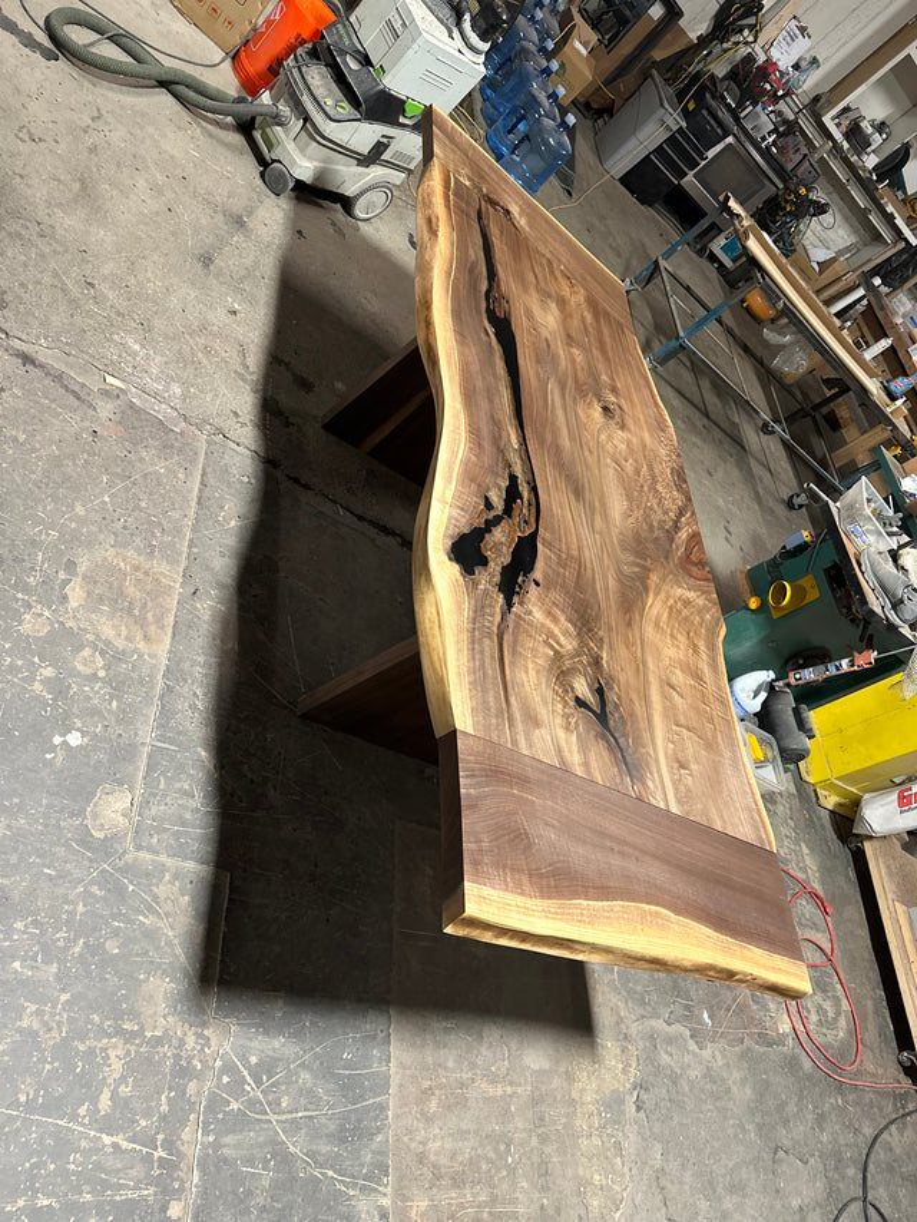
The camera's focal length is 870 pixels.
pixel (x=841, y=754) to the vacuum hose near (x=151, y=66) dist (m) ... 3.2
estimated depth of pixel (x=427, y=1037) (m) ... 1.9
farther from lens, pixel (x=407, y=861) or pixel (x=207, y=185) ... pixel (x=207, y=185)
